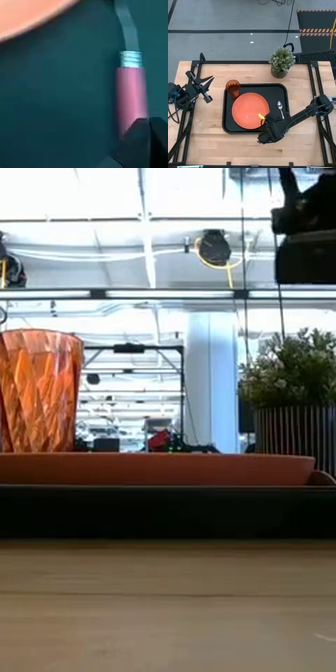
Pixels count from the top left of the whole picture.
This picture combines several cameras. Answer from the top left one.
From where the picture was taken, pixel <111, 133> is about 18.2cm away.
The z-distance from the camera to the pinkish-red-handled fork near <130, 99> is 17.9cm.
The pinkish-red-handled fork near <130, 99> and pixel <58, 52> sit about 5.1cm from each other.
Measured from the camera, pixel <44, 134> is 17.4cm away.
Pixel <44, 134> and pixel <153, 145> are 9.9cm apart.
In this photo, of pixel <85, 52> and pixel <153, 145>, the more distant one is pixel <85, 52>.
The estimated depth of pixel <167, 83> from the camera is 18.9cm.
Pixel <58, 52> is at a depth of 17.5cm.
